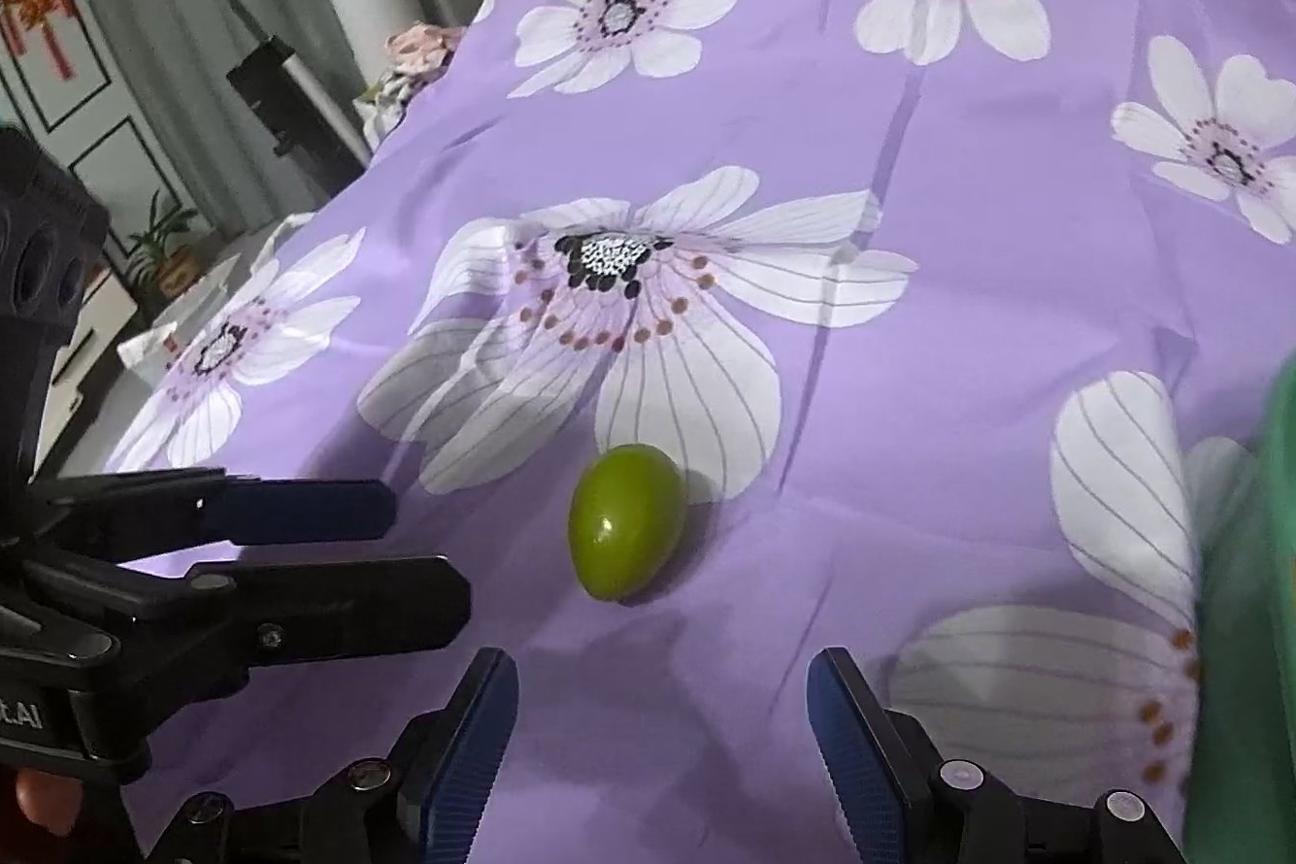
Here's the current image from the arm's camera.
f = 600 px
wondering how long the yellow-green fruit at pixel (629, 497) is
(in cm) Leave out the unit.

4.5

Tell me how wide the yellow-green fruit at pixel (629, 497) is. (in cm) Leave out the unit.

3.2

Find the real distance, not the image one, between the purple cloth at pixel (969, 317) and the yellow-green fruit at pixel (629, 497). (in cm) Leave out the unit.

13.2

